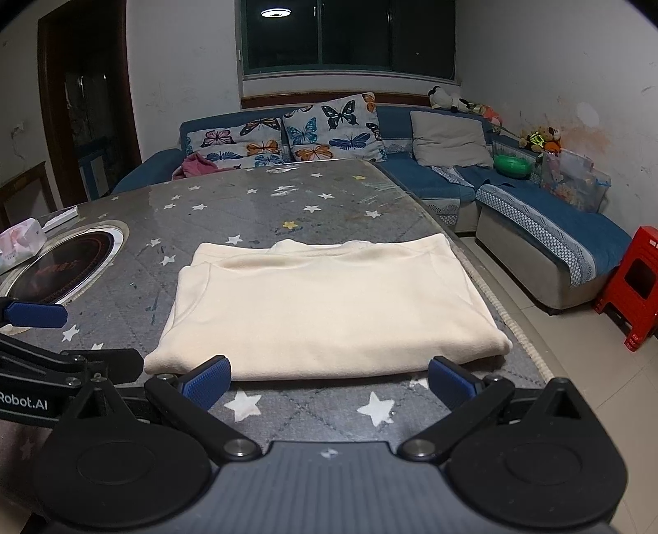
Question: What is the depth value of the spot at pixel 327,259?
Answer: 29.2 centimeters

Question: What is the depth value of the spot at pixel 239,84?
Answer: 176.5 centimeters

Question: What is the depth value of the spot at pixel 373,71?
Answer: 218.7 centimeters

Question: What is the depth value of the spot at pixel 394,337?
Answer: 20.6 centimeters

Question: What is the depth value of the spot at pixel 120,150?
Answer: 286.9 centimeters

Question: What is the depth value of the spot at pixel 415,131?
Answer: 189.8 centimeters

